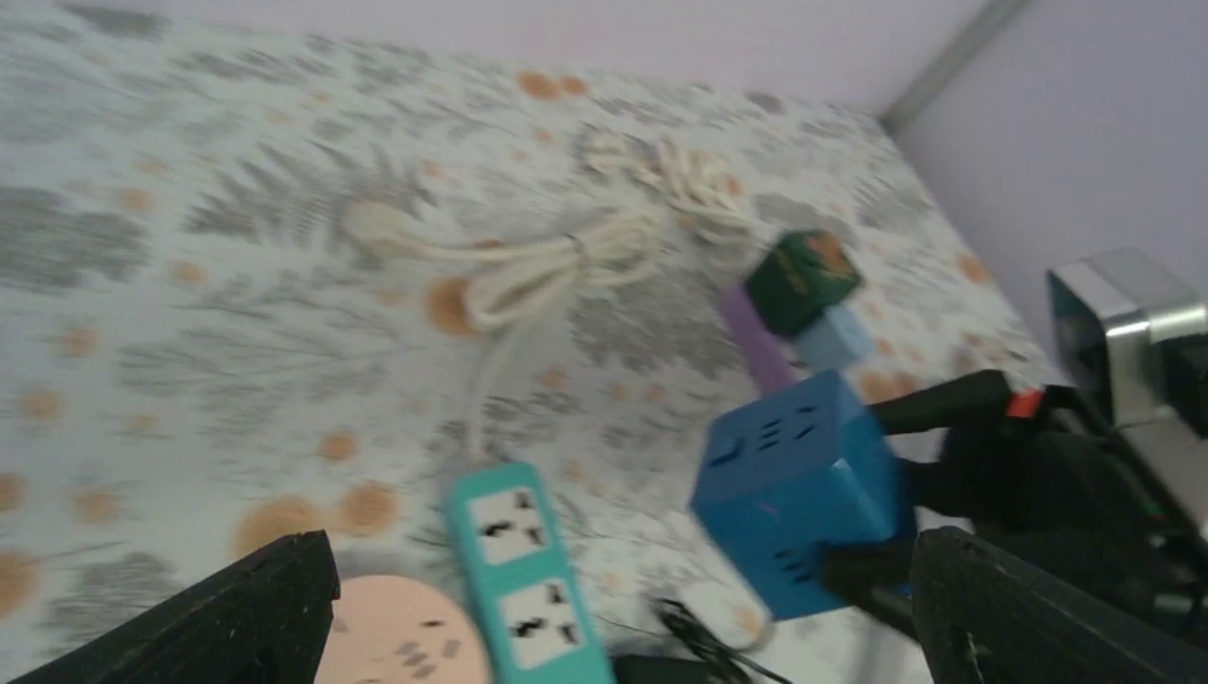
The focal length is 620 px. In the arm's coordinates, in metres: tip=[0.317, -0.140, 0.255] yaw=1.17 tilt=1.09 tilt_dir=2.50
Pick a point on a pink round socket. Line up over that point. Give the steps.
Pink round socket: at (405, 640)
Going straight down, the gripper lands: below the picture
Error right in the picture ≈ -0.005 m
Error up in the picture ≈ 0.019 m
Picture right, in the arm's axes = (cos(yaw), sin(yaw)) = (cos(1.17), sin(1.17)) = (0.390, 0.921)
Picture up, in the arm's axes = (-sin(yaw), cos(yaw)) = (-0.921, 0.390)
Move = error right × picture right + error up × picture up = -0.005 × (0.390, 0.921) + 0.019 × (-0.921, 0.390) = (-0.019, 0.003) m
Target = tip + move = (0.317, -0.140) + (-0.019, 0.003) = (0.298, -0.137) m
Distance to move = √((-0.019)² + 0.003²) = 0.019 m
Lined up already (within 0.02 m)? 0.019 < 0.02, so yes
